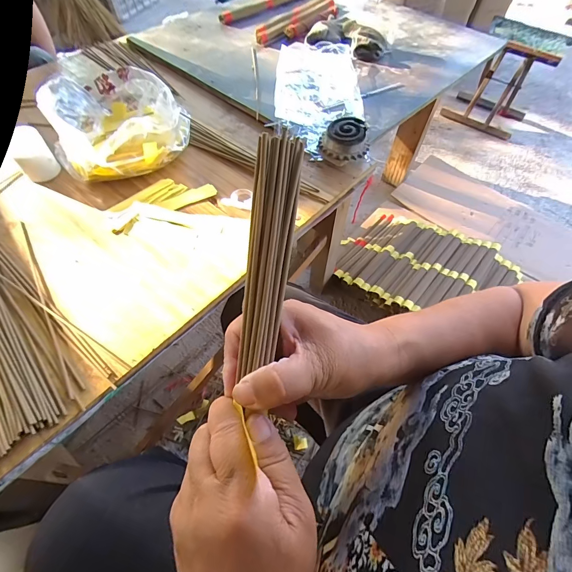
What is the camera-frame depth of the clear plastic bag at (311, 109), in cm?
66.4
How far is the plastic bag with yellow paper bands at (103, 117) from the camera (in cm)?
56.0
